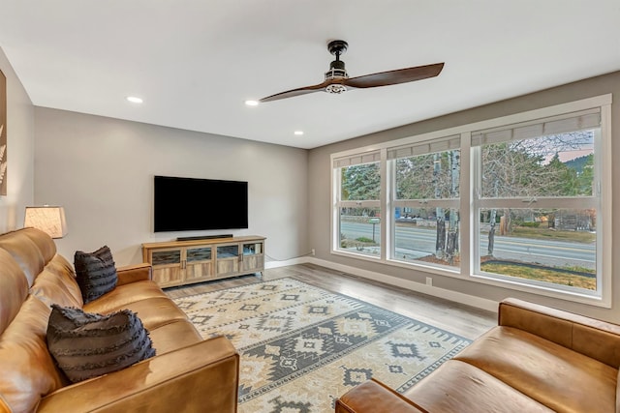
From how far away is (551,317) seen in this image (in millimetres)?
1568

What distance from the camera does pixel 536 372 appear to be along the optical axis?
50.1 inches

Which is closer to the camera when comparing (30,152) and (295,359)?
(295,359)

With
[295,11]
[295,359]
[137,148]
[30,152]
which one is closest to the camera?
[295,11]

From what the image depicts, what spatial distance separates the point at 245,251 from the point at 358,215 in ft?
6.58

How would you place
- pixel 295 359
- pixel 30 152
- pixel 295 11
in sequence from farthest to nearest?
pixel 30 152 → pixel 295 359 → pixel 295 11

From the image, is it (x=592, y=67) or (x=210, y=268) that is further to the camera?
(x=210, y=268)

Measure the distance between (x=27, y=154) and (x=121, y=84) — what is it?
4.43ft

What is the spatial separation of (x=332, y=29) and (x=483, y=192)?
8.47ft

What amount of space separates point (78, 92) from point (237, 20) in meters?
2.18

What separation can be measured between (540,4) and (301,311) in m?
3.08

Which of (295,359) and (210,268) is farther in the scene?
(210,268)

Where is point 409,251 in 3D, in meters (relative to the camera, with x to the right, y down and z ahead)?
(1.45, 0.67, 4.16)

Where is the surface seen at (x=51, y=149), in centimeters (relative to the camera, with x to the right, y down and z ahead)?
(-309, -68, 340)

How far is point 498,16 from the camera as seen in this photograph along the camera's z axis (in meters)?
1.73

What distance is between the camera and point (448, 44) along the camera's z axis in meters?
2.02

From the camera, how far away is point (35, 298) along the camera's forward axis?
1369 millimetres

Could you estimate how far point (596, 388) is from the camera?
1.19 meters

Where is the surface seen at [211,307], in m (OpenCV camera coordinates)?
(-1.12, 1.15, 3.25)

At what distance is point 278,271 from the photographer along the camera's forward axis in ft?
16.4

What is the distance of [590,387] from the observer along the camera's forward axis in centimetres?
119

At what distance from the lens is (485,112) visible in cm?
324

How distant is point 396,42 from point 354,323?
247 centimetres
